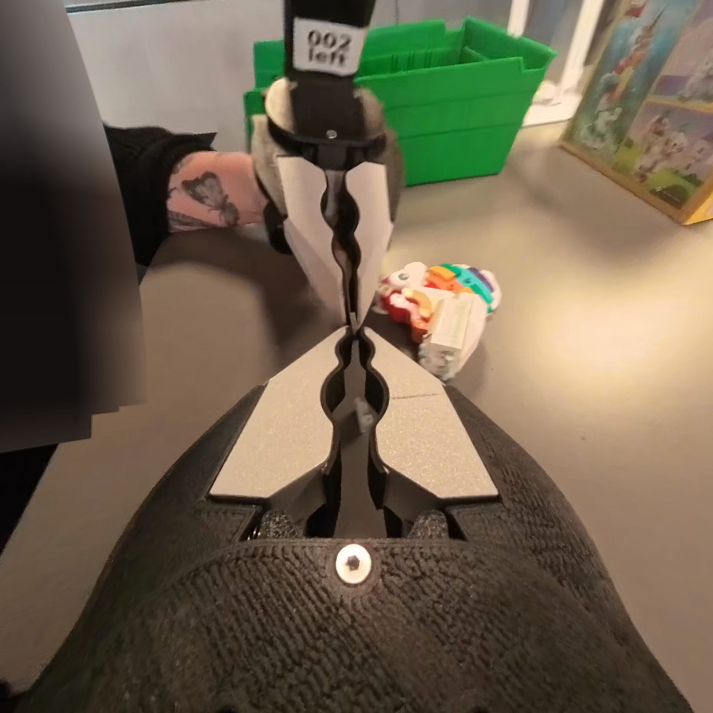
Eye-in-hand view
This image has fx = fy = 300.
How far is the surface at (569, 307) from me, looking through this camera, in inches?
9.1 inches.
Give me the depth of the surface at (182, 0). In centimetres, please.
187.2 centimetres.
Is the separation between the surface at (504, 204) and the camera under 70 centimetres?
yes
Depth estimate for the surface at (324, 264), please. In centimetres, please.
Around 15.6 centimetres.
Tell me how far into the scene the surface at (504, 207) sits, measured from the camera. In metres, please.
Close to 0.317 metres.
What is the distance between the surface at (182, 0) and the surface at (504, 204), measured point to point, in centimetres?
It comes to 287.1 centimetres.
